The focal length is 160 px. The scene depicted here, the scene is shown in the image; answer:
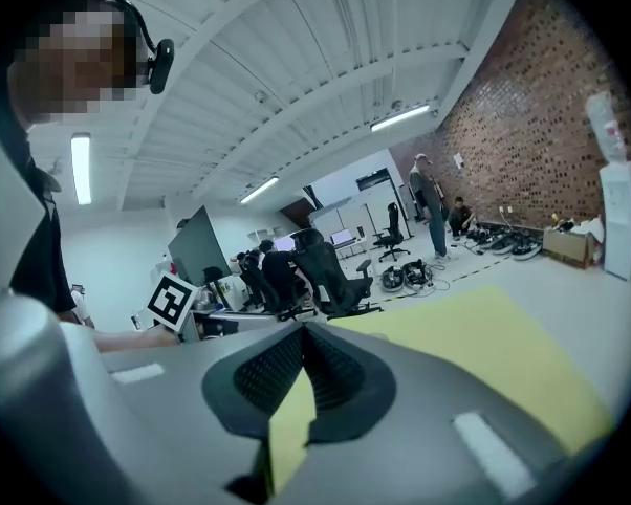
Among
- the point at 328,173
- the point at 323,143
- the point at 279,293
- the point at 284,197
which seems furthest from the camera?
the point at 284,197

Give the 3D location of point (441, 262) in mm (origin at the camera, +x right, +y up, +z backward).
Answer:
(1921, -172, -2057)

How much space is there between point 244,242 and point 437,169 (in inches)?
223.96

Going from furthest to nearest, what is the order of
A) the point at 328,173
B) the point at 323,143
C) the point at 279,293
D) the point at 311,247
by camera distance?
the point at 328,173 → the point at 323,143 → the point at 279,293 → the point at 311,247

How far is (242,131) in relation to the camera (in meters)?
1.825

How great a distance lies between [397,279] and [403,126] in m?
3.447

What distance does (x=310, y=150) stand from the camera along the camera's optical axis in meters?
3.174

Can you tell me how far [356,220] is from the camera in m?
4.534

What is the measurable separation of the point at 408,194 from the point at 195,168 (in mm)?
7875

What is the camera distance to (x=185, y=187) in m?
2.417

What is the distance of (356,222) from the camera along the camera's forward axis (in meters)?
4.546

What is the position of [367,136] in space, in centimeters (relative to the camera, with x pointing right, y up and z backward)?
(123.0, 265.7, -303.4)

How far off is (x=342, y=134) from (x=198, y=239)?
338.8cm

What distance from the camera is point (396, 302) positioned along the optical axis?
1.701 m

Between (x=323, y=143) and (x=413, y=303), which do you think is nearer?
(x=413, y=303)

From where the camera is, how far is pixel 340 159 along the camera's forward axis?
347.7 cm

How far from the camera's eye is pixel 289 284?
1934 millimetres

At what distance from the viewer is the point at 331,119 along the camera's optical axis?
2297 millimetres

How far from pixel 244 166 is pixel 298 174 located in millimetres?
1437

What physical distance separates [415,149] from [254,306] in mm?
6738

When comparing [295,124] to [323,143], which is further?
[323,143]

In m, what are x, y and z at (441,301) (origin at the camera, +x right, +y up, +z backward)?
(0.410, -0.162, -0.430)
